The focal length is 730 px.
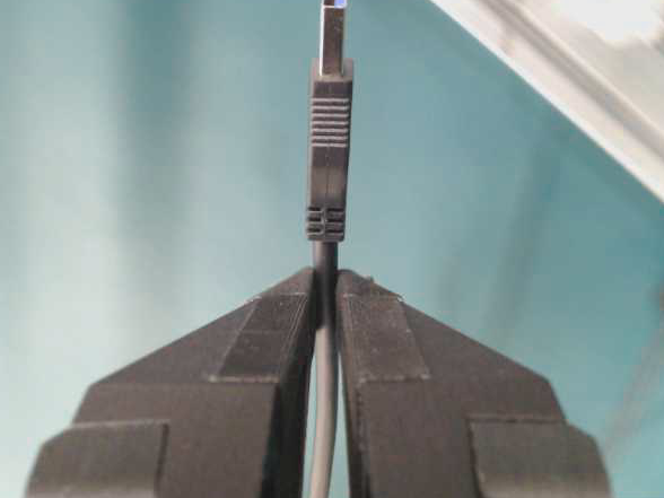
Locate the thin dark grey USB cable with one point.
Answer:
[330, 156]

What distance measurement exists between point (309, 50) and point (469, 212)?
10.9 centimetres

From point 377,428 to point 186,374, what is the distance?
0.03m

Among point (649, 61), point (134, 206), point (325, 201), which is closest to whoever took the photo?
point (325, 201)

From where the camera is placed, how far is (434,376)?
3.44 inches

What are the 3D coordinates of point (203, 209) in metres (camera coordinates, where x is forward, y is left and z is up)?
(0.359, 0.063, 0.019)

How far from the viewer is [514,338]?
15.47 inches

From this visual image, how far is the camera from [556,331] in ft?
1.28

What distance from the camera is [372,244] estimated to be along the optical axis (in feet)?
1.21

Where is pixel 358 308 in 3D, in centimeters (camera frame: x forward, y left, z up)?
(12.0, -0.4, -1.0)

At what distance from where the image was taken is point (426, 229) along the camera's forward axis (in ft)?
1.19

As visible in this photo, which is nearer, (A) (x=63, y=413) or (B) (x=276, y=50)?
(B) (x=276, y=50)

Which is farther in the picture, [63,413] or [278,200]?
[63,413]

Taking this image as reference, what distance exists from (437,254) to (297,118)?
0.324 ft

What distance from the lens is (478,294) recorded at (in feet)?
1.25

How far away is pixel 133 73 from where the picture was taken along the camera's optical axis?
329mm

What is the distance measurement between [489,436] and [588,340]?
13.41 inches

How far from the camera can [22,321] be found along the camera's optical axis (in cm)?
39.2
